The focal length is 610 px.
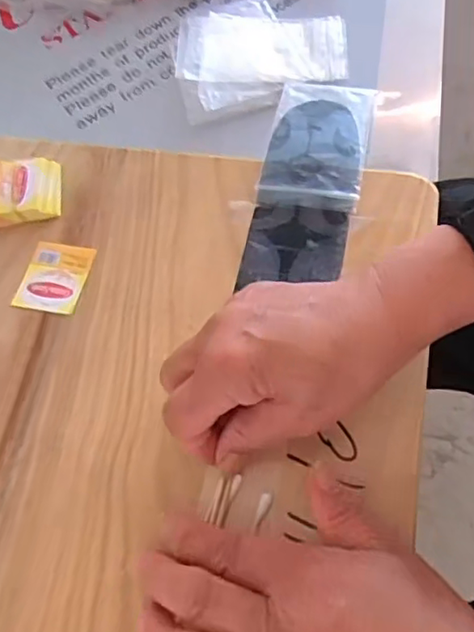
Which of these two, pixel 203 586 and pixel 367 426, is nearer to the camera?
pixel 203 586

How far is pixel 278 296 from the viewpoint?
0.947ft

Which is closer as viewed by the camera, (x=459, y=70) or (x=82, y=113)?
(x=82, y=113)

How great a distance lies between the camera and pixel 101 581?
32.1 cm

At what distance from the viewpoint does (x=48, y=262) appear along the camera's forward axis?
0.39 m

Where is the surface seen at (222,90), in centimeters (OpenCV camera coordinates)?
(-1.3, -17.9, 46.6)

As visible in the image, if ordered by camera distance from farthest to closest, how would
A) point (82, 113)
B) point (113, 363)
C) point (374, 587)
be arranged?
1. point (82, 113)
2. point (113, 363)
3. point (374, 587)

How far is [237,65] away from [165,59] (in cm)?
7.4

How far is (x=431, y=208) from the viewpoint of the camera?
1.188ft

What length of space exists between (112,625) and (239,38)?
0.41 metres

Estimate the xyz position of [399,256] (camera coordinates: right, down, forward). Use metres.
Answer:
(0.076, -0.028, 0.279)

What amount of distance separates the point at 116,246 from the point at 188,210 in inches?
1.91

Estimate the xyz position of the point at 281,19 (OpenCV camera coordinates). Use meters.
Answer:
(0.038, -0.263, 0.508)

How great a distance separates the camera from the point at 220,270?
368 millimetres

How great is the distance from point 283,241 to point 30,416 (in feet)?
0.55

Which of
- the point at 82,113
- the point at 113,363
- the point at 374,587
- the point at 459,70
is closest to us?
the point at 374,587

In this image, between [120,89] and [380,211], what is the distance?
0.27m

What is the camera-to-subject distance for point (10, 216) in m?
0.40

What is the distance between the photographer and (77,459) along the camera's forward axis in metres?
0.34

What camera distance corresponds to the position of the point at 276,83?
0.47 metres

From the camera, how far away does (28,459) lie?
348mm

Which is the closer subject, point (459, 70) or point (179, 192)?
point (179, 192)

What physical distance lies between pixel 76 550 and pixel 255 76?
1.136ft
